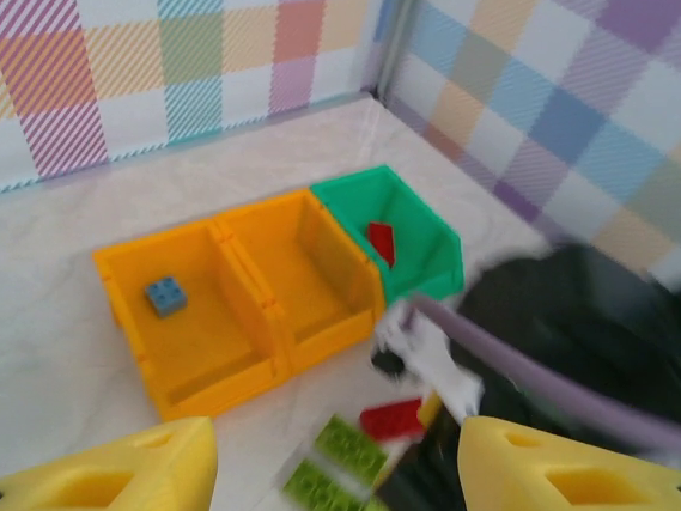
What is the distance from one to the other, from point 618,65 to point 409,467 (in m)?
0.61

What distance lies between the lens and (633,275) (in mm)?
195

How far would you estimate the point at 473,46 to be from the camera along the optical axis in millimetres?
764

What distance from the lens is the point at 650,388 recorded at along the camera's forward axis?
179mm

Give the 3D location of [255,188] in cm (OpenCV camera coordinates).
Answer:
(-11.7, -9.2, 64.5)

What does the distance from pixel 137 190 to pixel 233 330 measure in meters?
0.24

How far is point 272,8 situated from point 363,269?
0.41 m

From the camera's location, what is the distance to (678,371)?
171mm

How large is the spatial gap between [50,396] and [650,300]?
457 millimetres

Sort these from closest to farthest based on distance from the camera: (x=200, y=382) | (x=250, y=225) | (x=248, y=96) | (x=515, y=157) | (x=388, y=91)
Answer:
(x=200, y=382), (x=250, y=225), (x=248, y=96), (x=515, y=157), (x=388, y=91)

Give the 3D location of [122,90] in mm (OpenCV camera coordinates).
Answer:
(-274, -207, 586)

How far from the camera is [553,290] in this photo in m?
0.18

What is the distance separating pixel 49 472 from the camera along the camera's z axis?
2.61 inches

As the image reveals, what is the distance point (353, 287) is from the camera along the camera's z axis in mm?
519

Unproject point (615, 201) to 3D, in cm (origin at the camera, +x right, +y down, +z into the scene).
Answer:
(40.1, -7.8, 68.6)

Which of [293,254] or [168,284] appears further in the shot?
[293,254]

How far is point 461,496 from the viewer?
255 millimetres

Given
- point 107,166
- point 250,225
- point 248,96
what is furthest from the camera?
point 248,96

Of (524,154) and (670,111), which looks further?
(524,154)

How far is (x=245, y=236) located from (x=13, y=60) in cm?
30.2

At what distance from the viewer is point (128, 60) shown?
0.57 meters

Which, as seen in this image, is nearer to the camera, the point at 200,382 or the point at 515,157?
the point at 200,382

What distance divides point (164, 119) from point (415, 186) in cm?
37.8
